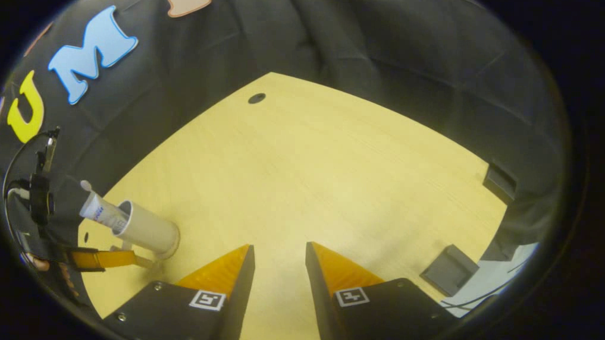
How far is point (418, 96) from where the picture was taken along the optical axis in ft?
1.57

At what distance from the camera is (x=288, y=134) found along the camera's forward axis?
379 mm

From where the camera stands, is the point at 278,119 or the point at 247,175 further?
the point at 278,119

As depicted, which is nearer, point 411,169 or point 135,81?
point 411,169

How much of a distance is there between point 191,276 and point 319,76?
2.866 ft

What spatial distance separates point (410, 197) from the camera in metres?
0.23

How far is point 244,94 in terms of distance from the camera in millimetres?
563

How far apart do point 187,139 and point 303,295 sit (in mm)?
530

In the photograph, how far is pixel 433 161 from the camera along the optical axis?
0.25 m

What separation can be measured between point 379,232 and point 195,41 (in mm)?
736

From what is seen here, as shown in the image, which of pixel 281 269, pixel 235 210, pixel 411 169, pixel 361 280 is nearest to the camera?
pixel 361 280

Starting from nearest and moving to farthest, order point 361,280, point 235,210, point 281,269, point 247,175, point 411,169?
point 361,280 < point 281,269 < point 411,169 < point 235,210 < point 247,175

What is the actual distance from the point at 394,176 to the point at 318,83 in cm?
68.3

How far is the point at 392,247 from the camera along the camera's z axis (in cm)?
20.2

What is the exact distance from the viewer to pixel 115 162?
464 millimetres

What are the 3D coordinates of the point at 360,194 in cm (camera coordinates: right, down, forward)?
(8.2, 3.9, 26.0)

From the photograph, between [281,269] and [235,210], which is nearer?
[281,269]

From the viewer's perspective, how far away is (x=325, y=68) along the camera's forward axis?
2.267ft

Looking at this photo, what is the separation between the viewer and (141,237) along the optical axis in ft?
0.66

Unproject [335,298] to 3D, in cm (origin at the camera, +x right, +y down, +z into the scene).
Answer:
(1.8, 7.0, 7.2)

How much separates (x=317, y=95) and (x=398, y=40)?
12.84 inches

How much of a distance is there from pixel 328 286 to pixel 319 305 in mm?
17

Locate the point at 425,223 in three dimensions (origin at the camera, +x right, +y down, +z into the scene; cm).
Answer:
(16.5, 8.0, 20.6)
